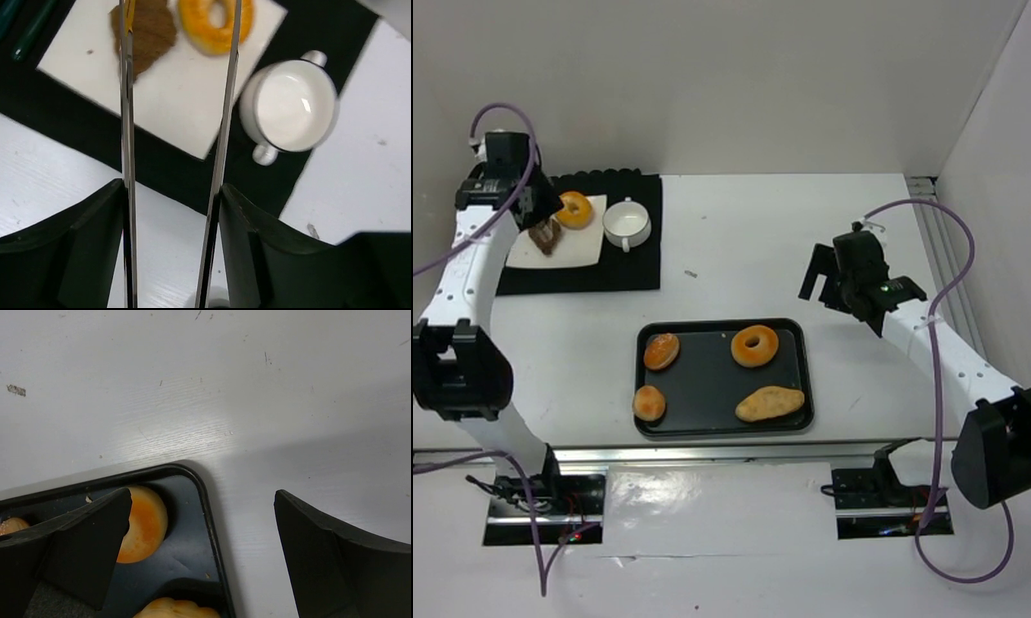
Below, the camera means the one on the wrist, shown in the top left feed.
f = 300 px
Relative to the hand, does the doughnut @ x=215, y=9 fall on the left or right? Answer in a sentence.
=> I'd say right.
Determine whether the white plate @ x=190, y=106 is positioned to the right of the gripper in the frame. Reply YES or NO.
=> YES.
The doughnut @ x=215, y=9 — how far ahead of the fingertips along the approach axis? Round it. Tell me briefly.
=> Around 26 cm forward.
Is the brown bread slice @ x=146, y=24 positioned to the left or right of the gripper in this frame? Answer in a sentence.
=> Pretty sure it's left.
